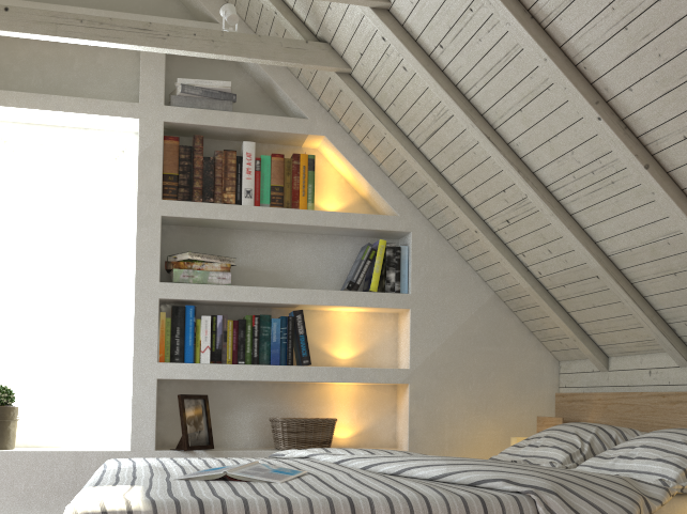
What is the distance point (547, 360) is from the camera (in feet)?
13.5

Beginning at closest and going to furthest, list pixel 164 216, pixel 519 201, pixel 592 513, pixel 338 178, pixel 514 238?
pixel 592 513 < pixel 519 201 < pixel 514 238 < pixel 164 216 < pixel 338 178

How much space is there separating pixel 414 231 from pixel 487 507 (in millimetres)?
2125

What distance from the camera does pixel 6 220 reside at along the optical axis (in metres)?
4.05

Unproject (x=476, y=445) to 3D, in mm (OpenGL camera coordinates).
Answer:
(575, -813, -3987)

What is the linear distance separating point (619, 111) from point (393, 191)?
1.72m

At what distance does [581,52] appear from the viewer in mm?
2390

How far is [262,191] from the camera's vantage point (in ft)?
13.2

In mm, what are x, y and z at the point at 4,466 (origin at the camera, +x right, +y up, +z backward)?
(-1286, -801, -3626)

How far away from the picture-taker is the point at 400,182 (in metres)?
4.01

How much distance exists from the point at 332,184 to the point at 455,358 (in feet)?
3.10

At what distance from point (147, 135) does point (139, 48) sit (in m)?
0.53

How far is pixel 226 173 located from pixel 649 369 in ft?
6.14

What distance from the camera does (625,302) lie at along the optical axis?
309 centimetres

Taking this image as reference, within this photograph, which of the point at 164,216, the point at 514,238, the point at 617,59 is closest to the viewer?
the point at 617,59

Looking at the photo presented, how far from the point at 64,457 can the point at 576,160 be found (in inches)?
88.3

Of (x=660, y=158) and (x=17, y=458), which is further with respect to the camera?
(x=17, y=458)

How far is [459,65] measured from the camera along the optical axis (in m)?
2.92

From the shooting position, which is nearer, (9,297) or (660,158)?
(660,158)

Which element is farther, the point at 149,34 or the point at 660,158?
the point at 149,34

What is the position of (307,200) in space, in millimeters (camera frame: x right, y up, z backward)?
(-147, 233, -4034)

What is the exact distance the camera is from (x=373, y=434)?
162 inches

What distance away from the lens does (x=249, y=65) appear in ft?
13.6
